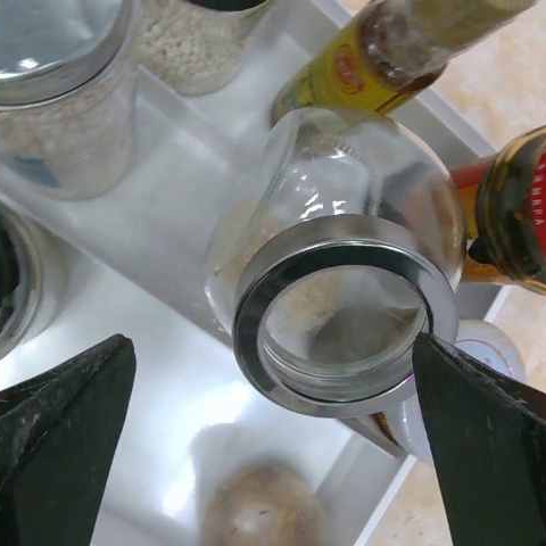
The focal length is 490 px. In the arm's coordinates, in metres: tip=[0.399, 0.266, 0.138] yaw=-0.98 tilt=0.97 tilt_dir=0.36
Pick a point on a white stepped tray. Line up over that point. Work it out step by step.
White stepped tray: pixel (200, 421)
Spot straight below the gripper: (272, 343)
Gap right in the image ≈ -0.003 m
Gap up in the image ≈ -0.049 m
Image right, in the arm's axes = (cos(yaw), sin(yaw)) = (cos(-0.98), sin(-0.98)) = (0.557, -0.830)
Image up, in the arm's axes = (-sin(yaw), cos(yaw)) = (0.830, 0.557)
Move = gap right · image right + gap up · image up = -0.003 · (0.557, -0.830) + (-0.049) · (0.830, 0.557) = (-0.042, -0.025) m
Goal = tip + move = (0.399, 0.266) + (-0.042, -0.025) = (0.357, 0.241) m
Distance to move = √((-0.042)² + (-0.025)²) = 0.049 m
Lined up to begin with (within 0.02 m)? 0.049 ≥ 0.02, so no
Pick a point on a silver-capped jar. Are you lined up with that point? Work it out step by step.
Silver-capped jar: pixel (338, 245)
Spot straight below the gripper: (272, 343)
Gap right in the image ≈ 0.010 m
Gap up in the image ≈ 0.028 m
Image right, in the arm's axes = (cos(yaw), sin(yaw)) = (cos(-0.98), sin(-0.98)) = (0.557, -0.830)
Image up, in the arm's axes = (-sin(yaw), cos(yaw)) = (0.830, 0.557)
Move = gap right · image right + gap up · image up = 0.010 · (0.557, -0.830) + 0.028 · (0.830, 0.557) = (0.029, 0.007) m
Goal = tip + move = (0.399, 0.266) + (0.029, 0.007) = (0.428, 0.273) m
Distance to move = √(0.029² + 0.007²) = 0.030 m
Lined up (within 0.02 m)? 0.030 ≥ 0.02, so no
